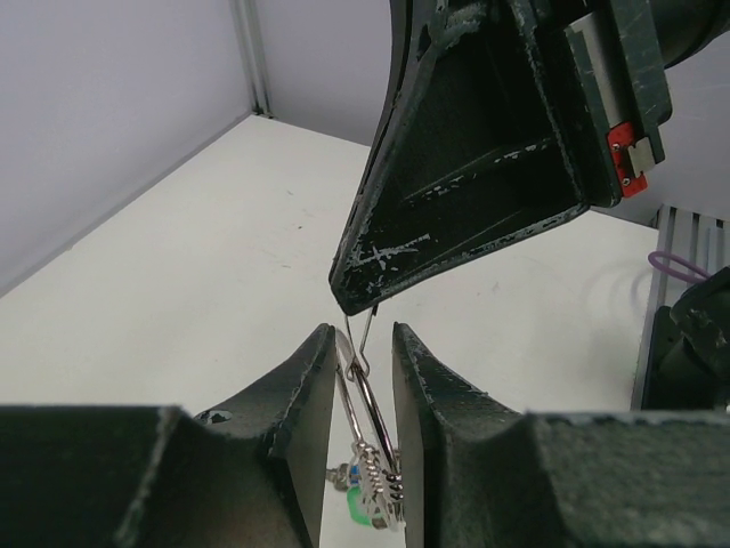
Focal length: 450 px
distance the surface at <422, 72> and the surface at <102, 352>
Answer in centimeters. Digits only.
50.2
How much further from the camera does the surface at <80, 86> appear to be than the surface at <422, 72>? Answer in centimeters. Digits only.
45.6
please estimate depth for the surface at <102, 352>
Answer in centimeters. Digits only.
49.3
